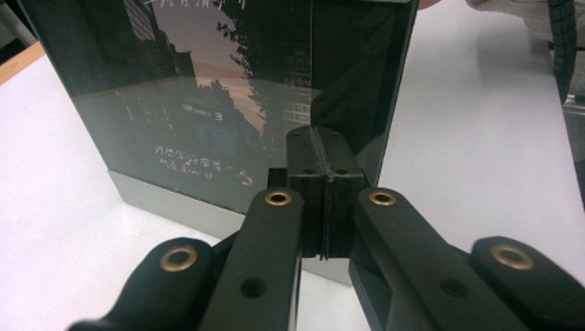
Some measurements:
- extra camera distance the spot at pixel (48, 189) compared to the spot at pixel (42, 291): 1.9 inches
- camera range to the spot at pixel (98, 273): 6.9 inches
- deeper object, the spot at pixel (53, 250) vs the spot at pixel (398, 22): the spot at pixel (53, 250)
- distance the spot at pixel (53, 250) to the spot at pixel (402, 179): 8.8 inches
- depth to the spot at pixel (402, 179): 7.4 inches
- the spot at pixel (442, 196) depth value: 7.0 inches
